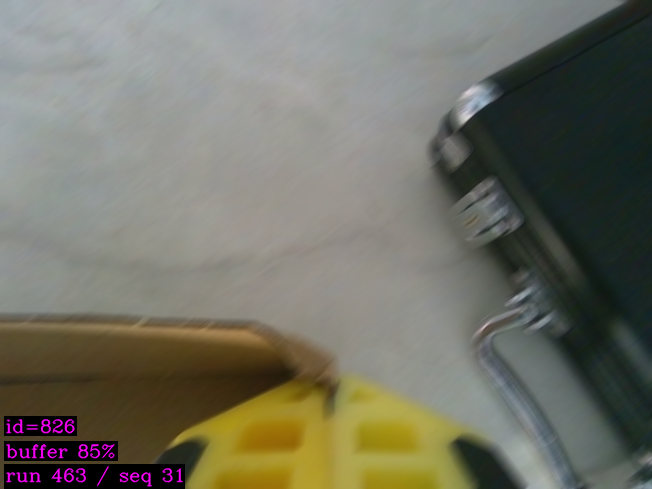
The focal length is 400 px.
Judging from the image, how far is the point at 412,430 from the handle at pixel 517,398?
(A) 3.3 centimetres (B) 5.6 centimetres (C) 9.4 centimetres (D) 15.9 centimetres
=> D
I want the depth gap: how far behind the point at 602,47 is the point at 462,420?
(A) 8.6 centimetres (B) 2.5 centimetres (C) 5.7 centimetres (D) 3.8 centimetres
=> D
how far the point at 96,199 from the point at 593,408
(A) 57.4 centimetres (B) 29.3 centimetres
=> B
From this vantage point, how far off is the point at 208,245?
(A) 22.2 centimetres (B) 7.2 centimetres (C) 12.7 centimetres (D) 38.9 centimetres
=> A
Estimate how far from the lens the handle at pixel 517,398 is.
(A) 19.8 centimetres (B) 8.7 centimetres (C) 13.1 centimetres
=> A
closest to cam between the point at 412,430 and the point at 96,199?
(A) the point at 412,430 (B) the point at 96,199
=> A
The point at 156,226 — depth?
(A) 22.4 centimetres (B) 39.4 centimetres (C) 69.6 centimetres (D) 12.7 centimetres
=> A
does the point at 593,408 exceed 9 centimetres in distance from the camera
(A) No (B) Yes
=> B
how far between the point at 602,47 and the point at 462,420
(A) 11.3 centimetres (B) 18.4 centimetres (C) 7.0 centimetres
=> B
